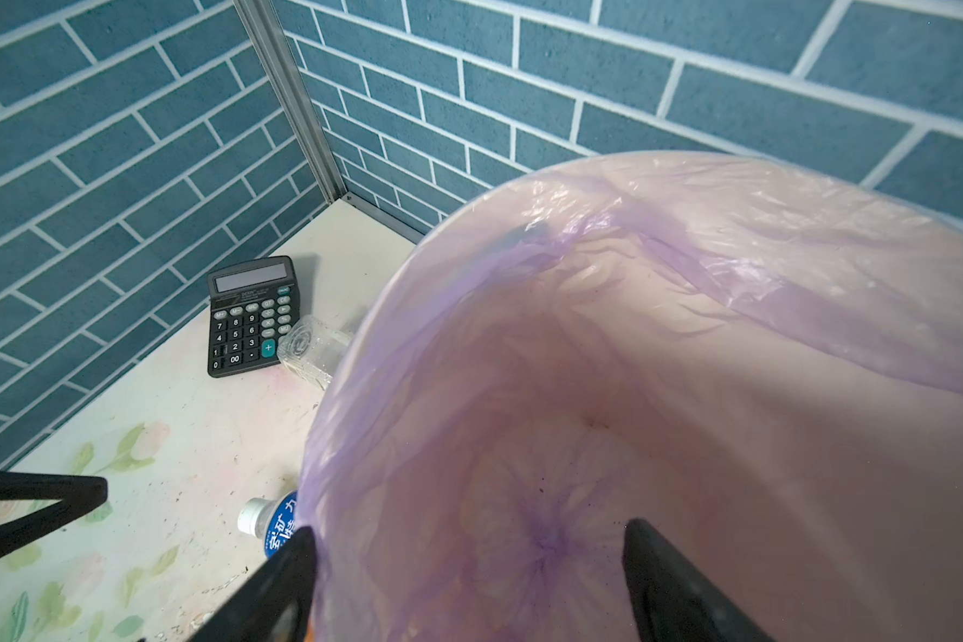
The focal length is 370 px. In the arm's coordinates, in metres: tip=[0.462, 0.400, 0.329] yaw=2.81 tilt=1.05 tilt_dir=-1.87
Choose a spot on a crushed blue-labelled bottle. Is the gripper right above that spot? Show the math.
Crushed blue-labelled bottle: at (267, 516)
Going straight down, the gripper lands at: (483, 577)
Error right in the picture ~ -0.202 m
Error up in the picture ~ 0.046 m
Picture right, in the arm's axes = (cos(yaw), sin(yaw)) = (cos(2.81), sin(2.81)) = (-0.946, 0.326)
Picture up, in the arm's axes = (-sin(yaw), cos(yaw)) = (-0.326, -0.946)
Move = error right * picture right + error up * picture up = -0.202 * (-0.946, 0.326) + 0.046 * (-0.326, -0.946) = (0.176, -0.109) m
Target = tip + move = (0.462, 0.400) + (0.176, -0.109) = (0.638, 0.291) m
Distance to move = sqrt(0.176**2 + (-0.109)**2) = 0.207 m
Lined up (within 0.02 m)? 0.207 >= 0.02, so no
